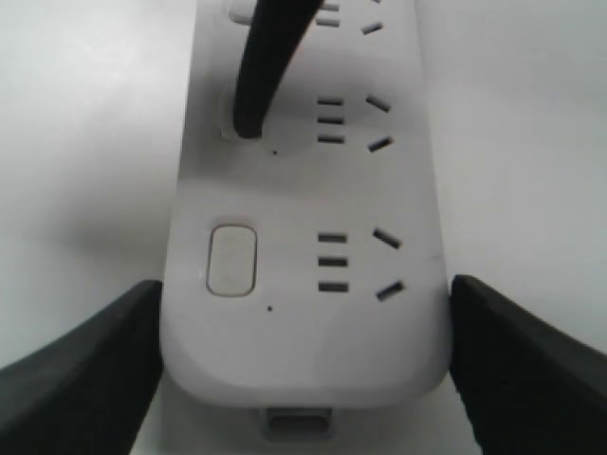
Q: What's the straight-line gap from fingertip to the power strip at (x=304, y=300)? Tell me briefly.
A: The power strip at (x=304, y=300) lies roughly 1.6 centimeters from the fingertips.
